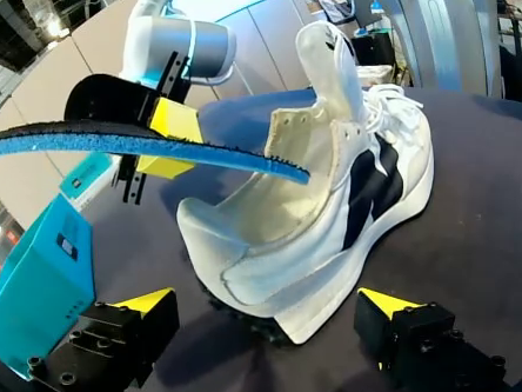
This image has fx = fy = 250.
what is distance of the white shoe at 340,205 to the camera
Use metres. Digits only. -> 0.141
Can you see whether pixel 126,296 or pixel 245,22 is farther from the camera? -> pixel 245,22
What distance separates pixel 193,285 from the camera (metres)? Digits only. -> 0.259
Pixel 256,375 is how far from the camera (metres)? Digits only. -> 0.155
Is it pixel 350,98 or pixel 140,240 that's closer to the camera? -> pixel 350,98
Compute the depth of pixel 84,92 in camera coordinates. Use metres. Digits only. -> 0.159
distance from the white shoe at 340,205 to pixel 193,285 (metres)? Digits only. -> 0.194
